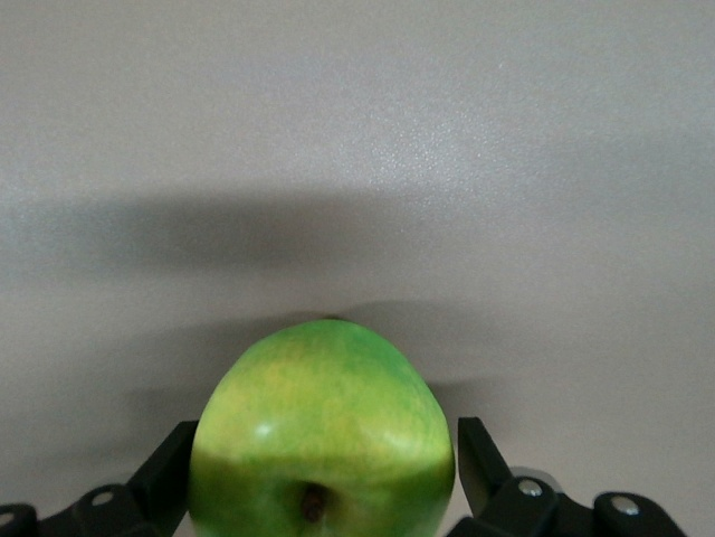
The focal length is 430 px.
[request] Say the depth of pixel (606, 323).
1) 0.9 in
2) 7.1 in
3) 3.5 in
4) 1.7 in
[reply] 2
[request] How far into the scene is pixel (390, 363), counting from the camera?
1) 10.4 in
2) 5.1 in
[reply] 2
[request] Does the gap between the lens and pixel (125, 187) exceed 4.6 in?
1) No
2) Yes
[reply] 2
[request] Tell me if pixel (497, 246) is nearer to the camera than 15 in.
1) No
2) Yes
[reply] 2
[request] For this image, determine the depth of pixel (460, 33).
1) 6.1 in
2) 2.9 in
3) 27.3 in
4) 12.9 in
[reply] 1
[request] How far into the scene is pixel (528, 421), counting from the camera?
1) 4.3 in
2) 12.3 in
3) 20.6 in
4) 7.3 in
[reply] 4
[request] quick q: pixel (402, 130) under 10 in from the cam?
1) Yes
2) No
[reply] 1
